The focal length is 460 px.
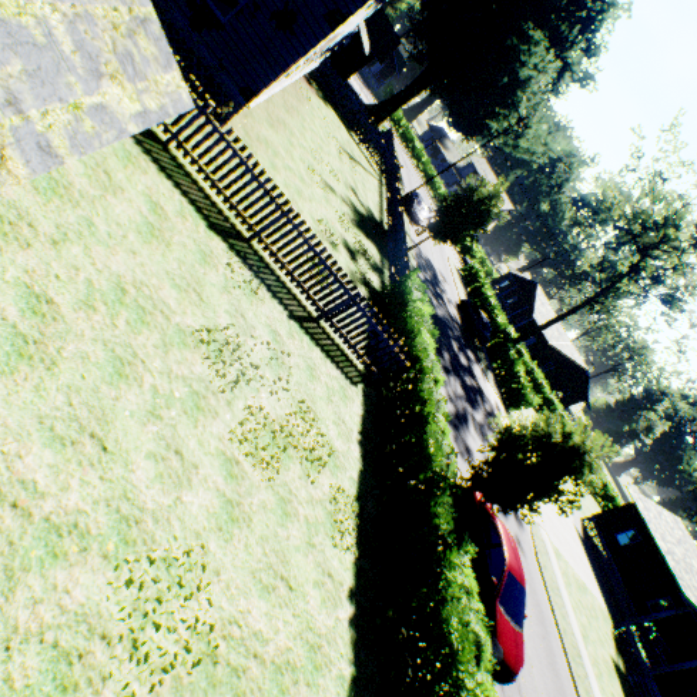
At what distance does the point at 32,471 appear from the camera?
544 centimetres

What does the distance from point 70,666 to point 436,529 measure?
746cm

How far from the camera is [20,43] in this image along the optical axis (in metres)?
1.58

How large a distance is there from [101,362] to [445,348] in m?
22.2

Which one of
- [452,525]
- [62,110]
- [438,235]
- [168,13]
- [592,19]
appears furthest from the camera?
[592,19]

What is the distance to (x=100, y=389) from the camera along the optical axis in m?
6.63

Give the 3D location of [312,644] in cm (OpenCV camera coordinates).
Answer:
(-60, 486, 806)

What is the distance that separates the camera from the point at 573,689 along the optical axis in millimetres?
18324

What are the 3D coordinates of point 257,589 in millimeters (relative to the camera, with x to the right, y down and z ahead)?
(-1441, 3740, 7546)

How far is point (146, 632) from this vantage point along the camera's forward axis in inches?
229

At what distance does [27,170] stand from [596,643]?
101ft

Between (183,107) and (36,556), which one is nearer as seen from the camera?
(183,107)

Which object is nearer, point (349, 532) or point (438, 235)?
point (349, 532)

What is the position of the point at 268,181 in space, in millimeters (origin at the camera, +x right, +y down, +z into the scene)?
(-2083, -4375, 11492)

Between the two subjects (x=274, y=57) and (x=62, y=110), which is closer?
(x=62, y=110)

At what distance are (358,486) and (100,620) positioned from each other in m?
6.84

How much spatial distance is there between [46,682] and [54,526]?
1.44 m

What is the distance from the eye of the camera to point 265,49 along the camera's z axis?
12963 mm

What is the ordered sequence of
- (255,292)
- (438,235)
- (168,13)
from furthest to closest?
(438,235) > (168,13) > (255,292)

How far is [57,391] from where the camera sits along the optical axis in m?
6.08

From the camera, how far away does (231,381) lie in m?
9.08

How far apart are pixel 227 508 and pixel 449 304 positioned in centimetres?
3019

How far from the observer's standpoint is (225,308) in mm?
10098
